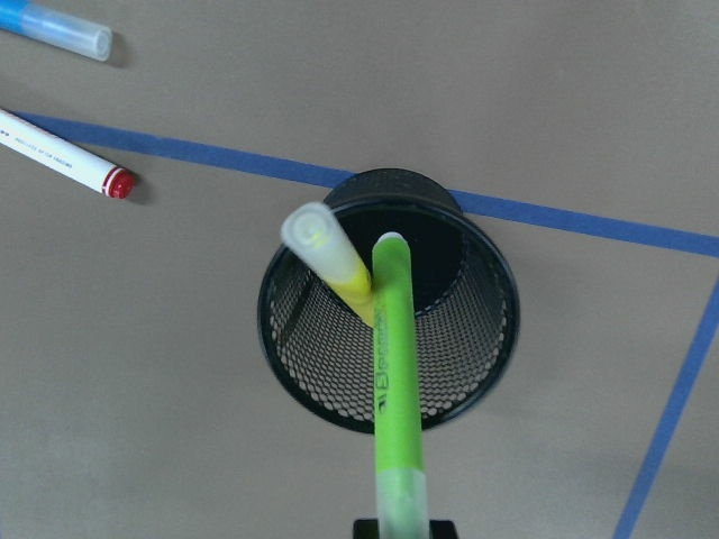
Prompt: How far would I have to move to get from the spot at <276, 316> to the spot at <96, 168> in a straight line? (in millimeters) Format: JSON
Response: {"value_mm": 131}

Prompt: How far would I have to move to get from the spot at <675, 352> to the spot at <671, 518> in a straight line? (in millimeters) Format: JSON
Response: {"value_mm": 110}

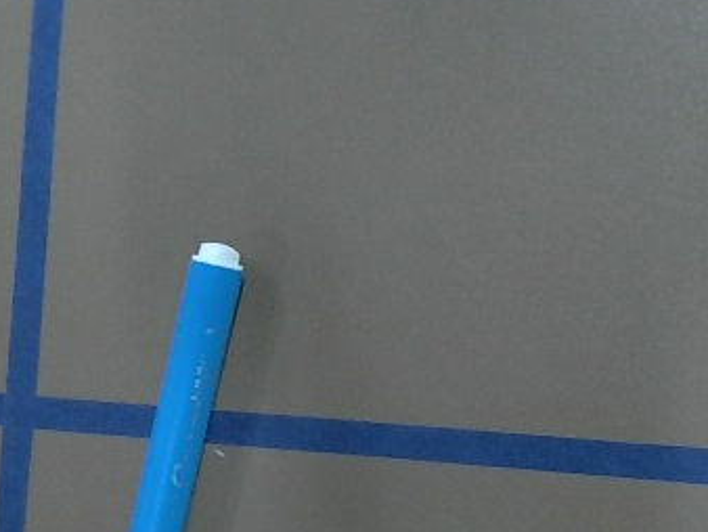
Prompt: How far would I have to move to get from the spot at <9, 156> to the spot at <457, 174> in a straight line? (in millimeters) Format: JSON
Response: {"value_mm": 141}

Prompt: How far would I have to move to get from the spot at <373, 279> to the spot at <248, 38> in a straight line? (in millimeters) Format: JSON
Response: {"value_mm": 83}

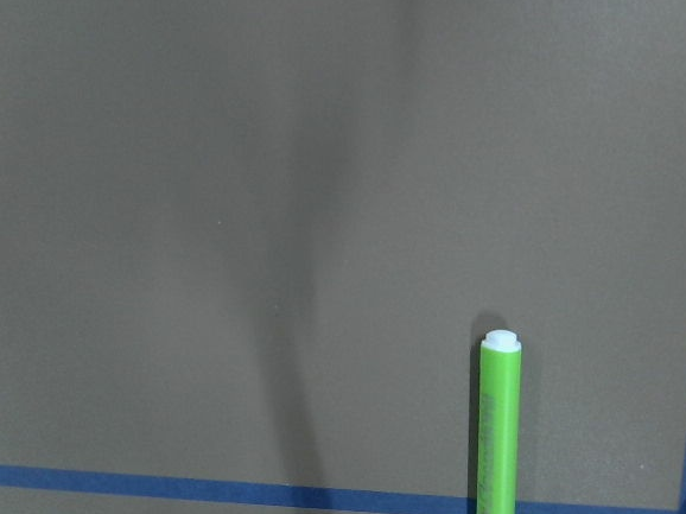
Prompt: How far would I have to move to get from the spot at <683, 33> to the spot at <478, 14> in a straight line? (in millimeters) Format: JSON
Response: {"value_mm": 78}

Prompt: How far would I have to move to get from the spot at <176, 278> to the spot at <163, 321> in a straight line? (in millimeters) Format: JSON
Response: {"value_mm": 19}

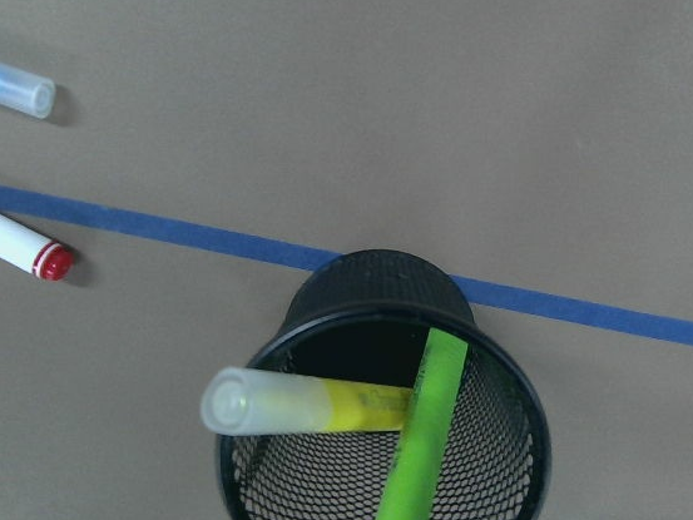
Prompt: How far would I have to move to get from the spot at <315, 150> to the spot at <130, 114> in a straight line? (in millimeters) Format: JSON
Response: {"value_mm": 75}

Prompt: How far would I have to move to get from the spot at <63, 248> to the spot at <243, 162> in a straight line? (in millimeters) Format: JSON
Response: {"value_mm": 82}

